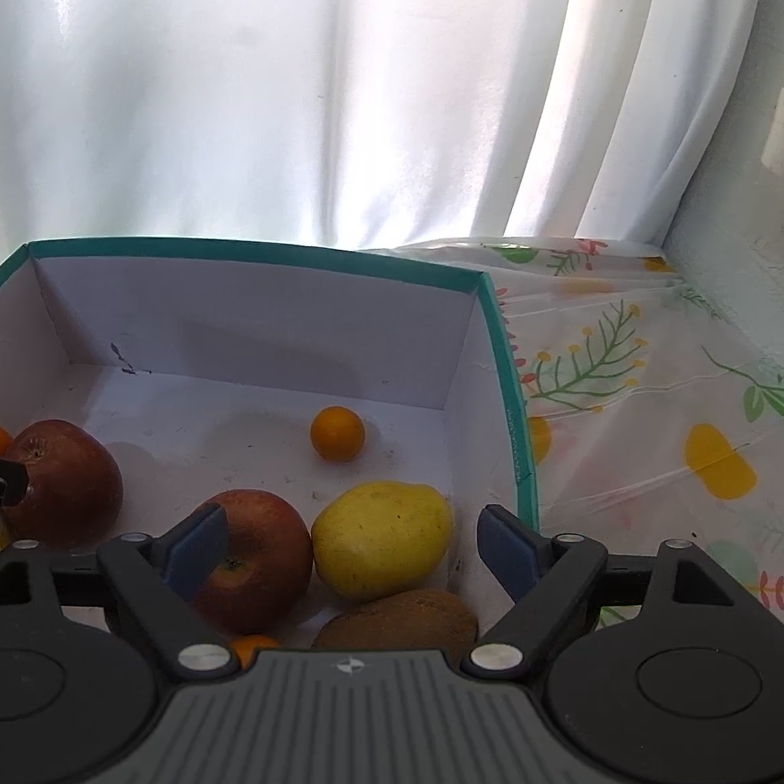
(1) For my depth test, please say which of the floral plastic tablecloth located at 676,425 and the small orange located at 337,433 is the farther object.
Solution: Looks like the floral plastic tablecloth.
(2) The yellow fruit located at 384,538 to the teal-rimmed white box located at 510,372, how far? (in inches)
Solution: roughly 3.4 in
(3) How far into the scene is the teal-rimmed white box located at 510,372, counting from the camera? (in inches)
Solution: Maybe 7.8 in.
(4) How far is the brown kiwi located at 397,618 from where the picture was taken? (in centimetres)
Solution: Estimated at 18.3 cm.
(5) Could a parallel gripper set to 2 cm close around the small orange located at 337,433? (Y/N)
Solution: N
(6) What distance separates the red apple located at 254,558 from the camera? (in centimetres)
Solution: About 19.5 cm.
